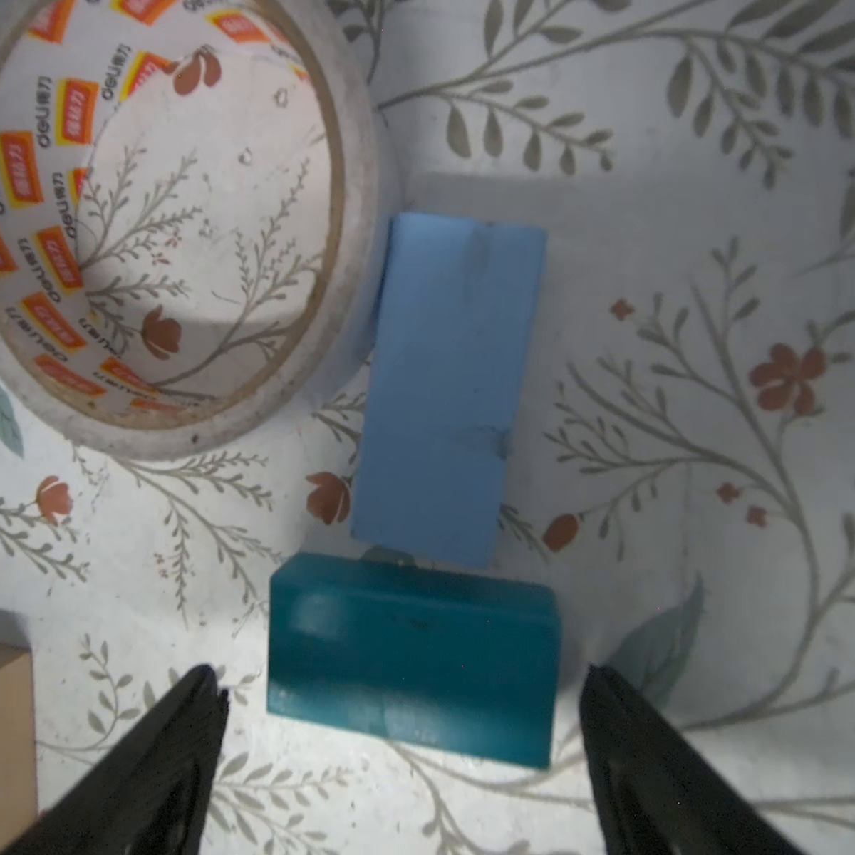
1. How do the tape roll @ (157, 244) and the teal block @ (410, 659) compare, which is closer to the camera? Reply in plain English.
It looks like the teal block is nearer.
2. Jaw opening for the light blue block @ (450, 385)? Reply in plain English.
Best guess: 1.1 inches.
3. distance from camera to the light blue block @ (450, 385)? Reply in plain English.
About 3.6 inches.
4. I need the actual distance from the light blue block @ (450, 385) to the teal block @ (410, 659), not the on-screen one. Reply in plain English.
It's about 2.0 inches.
